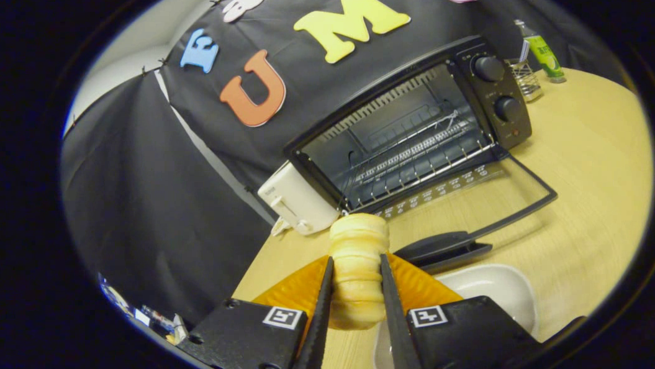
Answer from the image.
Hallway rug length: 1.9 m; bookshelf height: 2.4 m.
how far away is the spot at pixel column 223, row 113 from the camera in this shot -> Looking through the camera, the spot at pixel column 223, row 113 is about 0.77 m away.
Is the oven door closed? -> No, the oven door is open.
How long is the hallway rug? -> The hallway rug is 1.9 m long.
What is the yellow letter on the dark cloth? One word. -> M
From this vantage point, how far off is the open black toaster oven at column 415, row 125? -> Relative to the camera, the open black toaster oven at column 415, row 125 sits at a depth of 0.41 m.
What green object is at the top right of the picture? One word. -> Bottle
